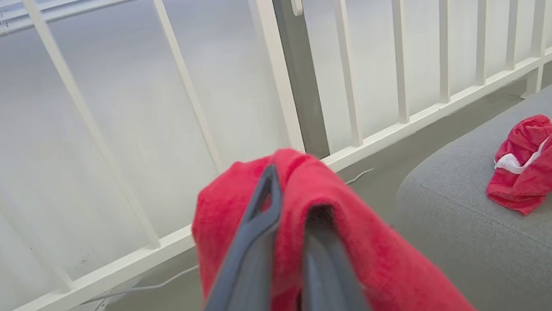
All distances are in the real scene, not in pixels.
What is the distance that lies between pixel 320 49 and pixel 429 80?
46.0 centimetres

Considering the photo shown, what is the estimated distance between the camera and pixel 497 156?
1.703ft

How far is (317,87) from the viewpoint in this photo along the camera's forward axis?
1.001m

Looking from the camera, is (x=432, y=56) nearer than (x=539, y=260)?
No

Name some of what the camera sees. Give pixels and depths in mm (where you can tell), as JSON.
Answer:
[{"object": "red garment", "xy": [376, 293]}, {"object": "grey seat", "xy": [501, 236], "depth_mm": 454}, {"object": "white railing", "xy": [275, 66], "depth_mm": 693}]

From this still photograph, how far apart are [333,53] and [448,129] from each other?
620 millimetres

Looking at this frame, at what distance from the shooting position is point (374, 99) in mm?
1168

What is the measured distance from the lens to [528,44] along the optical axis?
4.104 feet

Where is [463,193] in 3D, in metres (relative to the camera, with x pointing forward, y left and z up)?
(0.522, -0.324, -0.066)

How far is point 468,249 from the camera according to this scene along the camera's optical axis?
49.9 cm

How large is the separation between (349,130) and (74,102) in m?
0.869

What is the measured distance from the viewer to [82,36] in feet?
2.320

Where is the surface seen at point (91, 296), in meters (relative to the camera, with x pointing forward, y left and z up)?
(0.648, 0.402, -0.306)

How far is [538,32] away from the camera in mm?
1165

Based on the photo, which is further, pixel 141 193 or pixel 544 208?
pixel 141 193

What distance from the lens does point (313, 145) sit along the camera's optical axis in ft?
3.453

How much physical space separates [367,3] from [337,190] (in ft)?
3.642

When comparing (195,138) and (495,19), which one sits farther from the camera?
(495,19)
